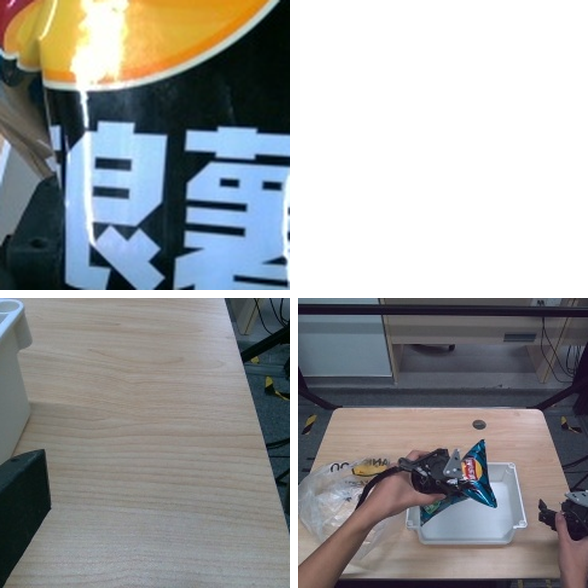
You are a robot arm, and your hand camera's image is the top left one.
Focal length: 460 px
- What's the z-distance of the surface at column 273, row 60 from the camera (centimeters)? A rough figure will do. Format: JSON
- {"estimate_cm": 7}
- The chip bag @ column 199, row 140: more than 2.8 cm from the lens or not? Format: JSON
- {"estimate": true}
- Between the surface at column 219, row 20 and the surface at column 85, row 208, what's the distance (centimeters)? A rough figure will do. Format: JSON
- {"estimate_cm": 3}
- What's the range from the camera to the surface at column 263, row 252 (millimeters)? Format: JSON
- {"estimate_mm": 69}
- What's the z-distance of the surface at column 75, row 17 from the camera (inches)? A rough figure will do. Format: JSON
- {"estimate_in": 3}
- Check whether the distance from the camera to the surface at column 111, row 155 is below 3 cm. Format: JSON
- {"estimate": false}
